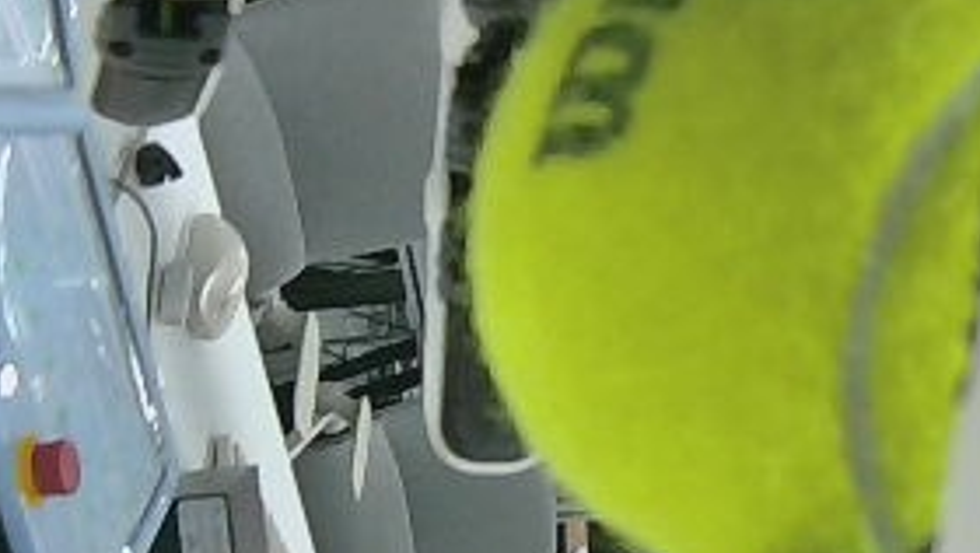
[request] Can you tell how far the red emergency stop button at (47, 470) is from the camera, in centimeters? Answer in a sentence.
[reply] By my estimate, the red emergency stop button at (47, 470) is 80.1 centimetres from the camera.
